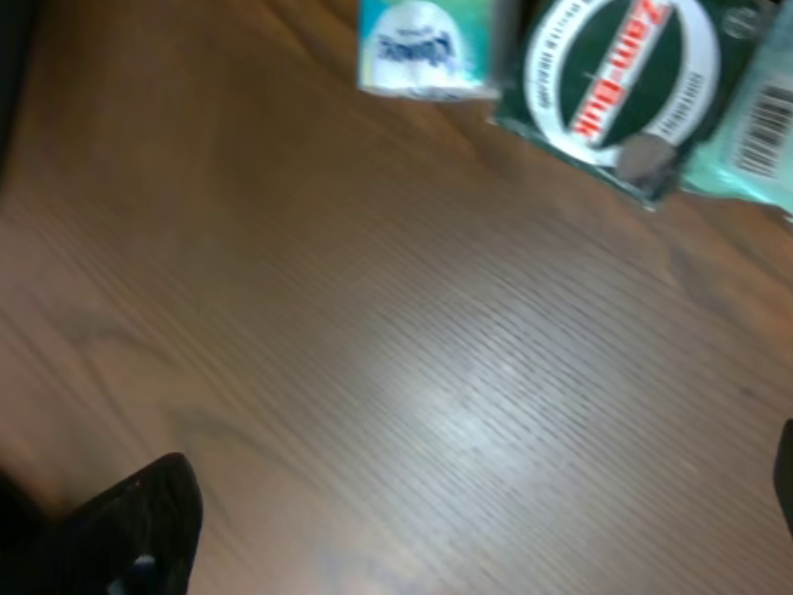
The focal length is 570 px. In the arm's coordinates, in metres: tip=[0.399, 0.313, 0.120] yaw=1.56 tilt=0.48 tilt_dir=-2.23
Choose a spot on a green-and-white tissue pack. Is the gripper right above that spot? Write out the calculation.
Green-and-white tissue pack: pixel (437, 13)
Spot straight below the gripper: (600, 328)
Offset right in the image: about -0.049 m
Offset up in the image: about 0.105 m
Image right, in the arm's axes = (cos(yaw), sin(yaw)) = (cos(1.56), sin(1.56)) = (0.011, 1.000)
Image up, in the arm's axes = (-sin(yaw), cos(yaw)) = (-1.000, 0.011)
Move = offset right * image right + offset up * image up = -0.049 * (0.011, 1.000) + 0.105 * (-1.000, 0.011) = (-0.106, -0.048) m
New position = tip + move = (0.399, 0.313) + (-0.106, -0.048) = (0.293, 0.265) m
Distance to move = sqrt((-0.106)^2 + (-0.048)^2) = 0.116 m
Lined up (within 0.02 m)? 0.116 >= 0.02, so no
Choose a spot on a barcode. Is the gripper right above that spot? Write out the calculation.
Barcode: pixel (778, 105)
Spot straight below the gripper: (600, 328)
Offset right in the image: about 0.049 m
Offset up in the image: about 0.073 m
Image right, in the arm's axes = (cos(yaw), sin(yaw)) = (cos(1.56), sin(1.56)) = (0.011, 1.000)
Image up, in the arm's axes = (-sin(yaw), cos(yaw)) = (-1.000, 0.011)
Move = offset right * image right + offset up * image up = 0.049 * (0.011, 1.000) + 0.073 * (-1.000, 0.011) = (-0.072, 0.050) m
New position = tip + move = (0.399, 0.313) + (-0.072, 0.050) = (0.327, 0.363) m
Distance to move = sqrt((-0.072)^2 + 0.050^2) = 0.088 m
Lined up (within 0.02 m)? 0.088 >= 0.02, so no
